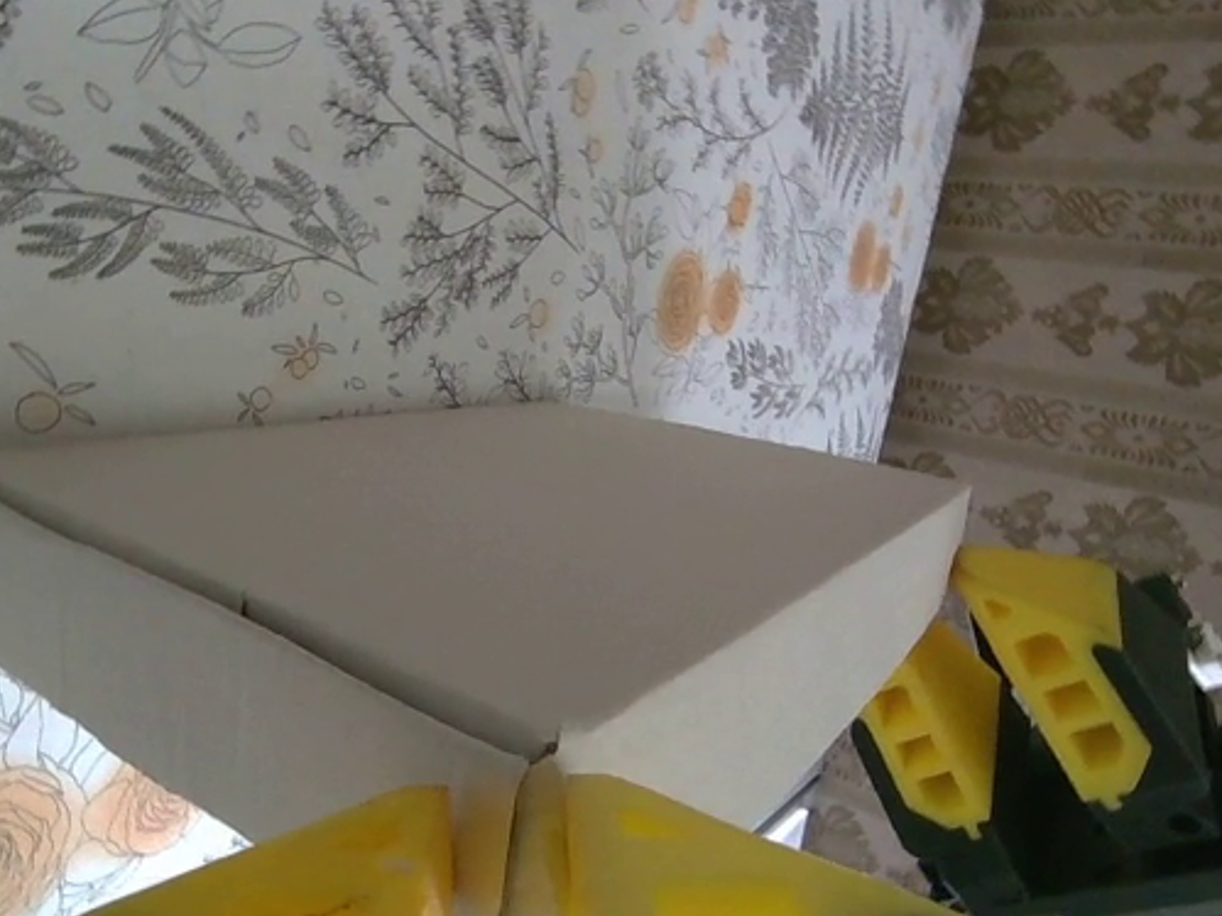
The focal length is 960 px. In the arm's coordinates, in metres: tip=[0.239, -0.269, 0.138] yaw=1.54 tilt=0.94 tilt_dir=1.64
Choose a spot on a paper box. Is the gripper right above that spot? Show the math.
Paper box: pixel (432, 552)
Where the gripper would land: (304, 727)
Error right in the picture ≈ 0.032 m
Error up in the picture ≈ 0.008 m
Picture right, in the arm's axes = (cos(yaw), sin(yaw)) = (cos(1.54), sin(1.54)) = (0.031, 1.000)
Picture up, in the arm's axes = (-sin(yaw), cos(yaw)) = (-1.000, 0.031)
Move = error right · picture right + error up · picture up = 0.032 · (0.031, 1.000) + 0.008 · (-1.000, 0.031) = (-0.007, 0.032) m
Goal = tip + move = (0.239, -0.269) + (-0.007, 0.032) = (0.232, -0.237) m
Distance to move = √((-0.007)² + 0.032²) = 0.033 m
Lined up (within 0.02 m)? 0.033 ≥ 0.02, so no
